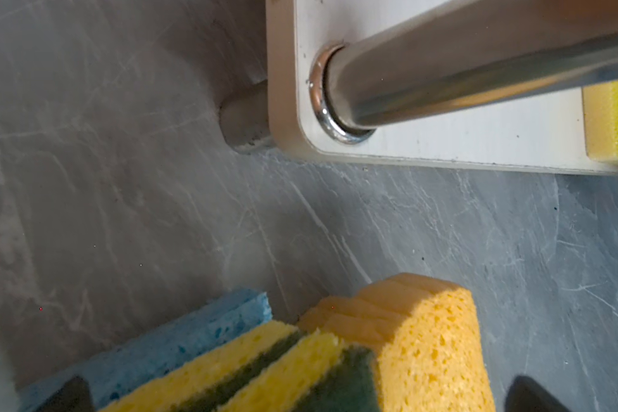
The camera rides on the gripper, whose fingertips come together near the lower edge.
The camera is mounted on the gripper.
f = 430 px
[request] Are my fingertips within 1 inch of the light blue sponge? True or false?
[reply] false
